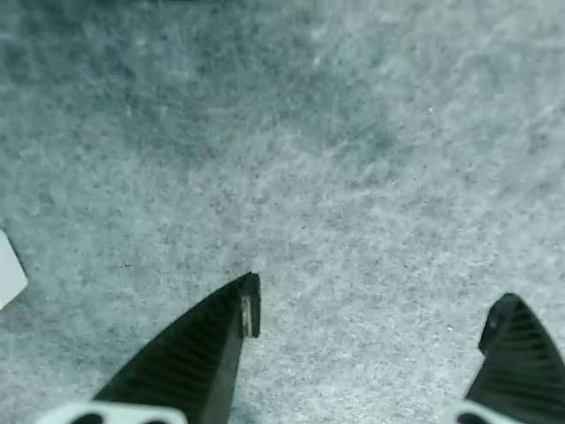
[request] Distance of the spot at pixel <90, 112> from the lens? [cm]
[reply] 14
[request] Is the spot at pixel <393, 64> farther from the camera than the spot at pixel <314, 308>, or is it the other way around?
[reply] spot at pixel <314, 308>
[request] I need to know if the spot at pixel <261, 404> is closer than 15 centimetres to the camera.
[reply] nope
[request] Guess how far the spot at pixel <283, 50> is from the lens. [cm]
[reply] 13
[request] Does the spot at pixel <311, 374> or the spot at pixel <393, 85> sit farther from the camera?
[reply] spot at pixel <311, 374>
[request] How far do you reckon the spot at pixel <261, 404> is from the spot at pixel <311, 374>? [cm]
[reply] 3
[request] What's the distance between the spot at pixel <283, 50> and the spot at pixel <90, 112>? [cm]
[reply] 7
